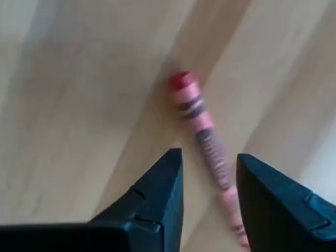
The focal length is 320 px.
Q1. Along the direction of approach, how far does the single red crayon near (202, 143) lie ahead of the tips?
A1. The single red crayon near (202, 143): 1.8 cm.

